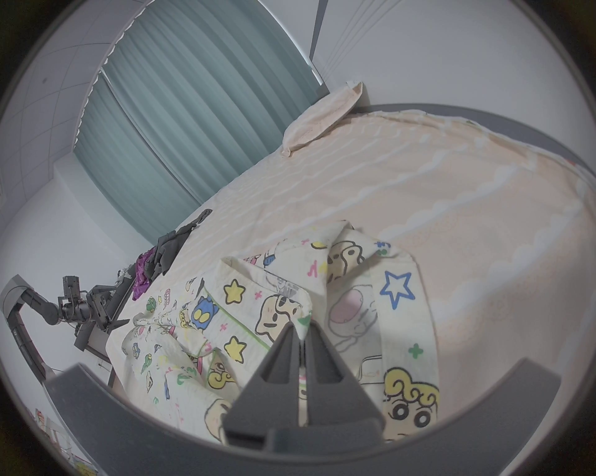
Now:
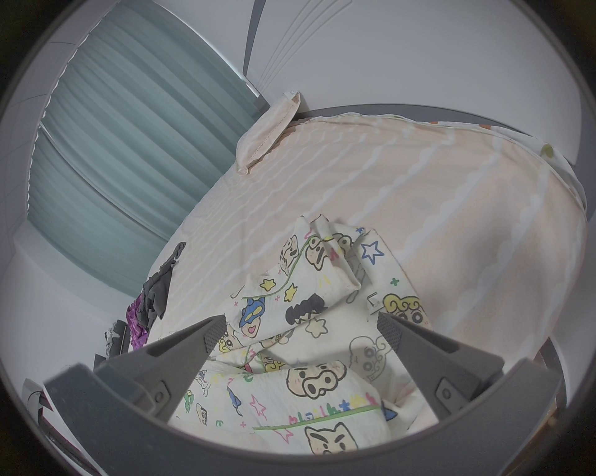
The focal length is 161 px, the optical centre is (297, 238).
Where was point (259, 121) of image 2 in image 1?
[315, 105]
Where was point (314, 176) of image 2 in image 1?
[355, 169]
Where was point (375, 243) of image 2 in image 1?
[407, 275]
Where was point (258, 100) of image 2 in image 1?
[321, 88]
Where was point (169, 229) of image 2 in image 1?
[205, 194]
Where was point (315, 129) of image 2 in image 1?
[371, 122]
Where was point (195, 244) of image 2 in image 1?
[217, 214]
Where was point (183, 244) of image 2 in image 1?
[209, 211]
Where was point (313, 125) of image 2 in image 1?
[371, 119]
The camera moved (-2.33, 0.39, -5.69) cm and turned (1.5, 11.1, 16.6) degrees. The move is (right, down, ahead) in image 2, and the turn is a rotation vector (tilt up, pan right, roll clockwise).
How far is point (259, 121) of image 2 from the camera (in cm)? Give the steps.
In image 1: (315, 105)
Lens distortion: too large to triangulate
Depth ~ 60.8 cm
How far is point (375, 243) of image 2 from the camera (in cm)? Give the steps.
In image 1: (407, 275)
Lens distortion: too large to triangulate
Depth ~ 16.8 cm
